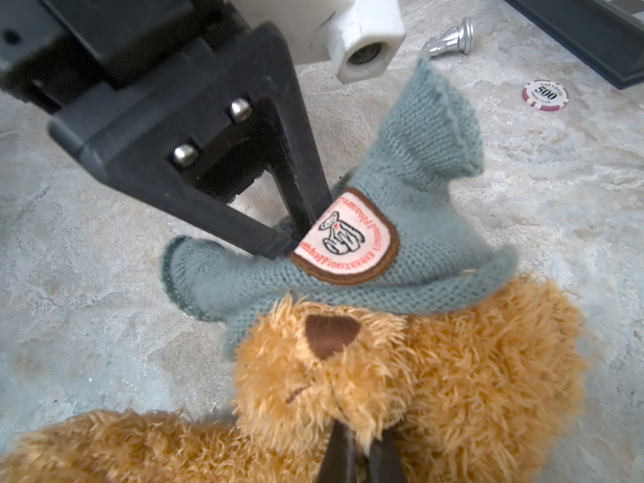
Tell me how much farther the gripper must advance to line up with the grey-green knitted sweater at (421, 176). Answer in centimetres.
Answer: 3.0 cm
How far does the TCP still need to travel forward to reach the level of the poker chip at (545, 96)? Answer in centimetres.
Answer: 23.1 cm
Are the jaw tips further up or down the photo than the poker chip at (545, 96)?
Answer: down
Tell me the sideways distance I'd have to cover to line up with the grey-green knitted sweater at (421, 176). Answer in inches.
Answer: 0.9 in to the right
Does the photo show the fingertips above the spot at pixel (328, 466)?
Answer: yes
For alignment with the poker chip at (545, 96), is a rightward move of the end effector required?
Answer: yes
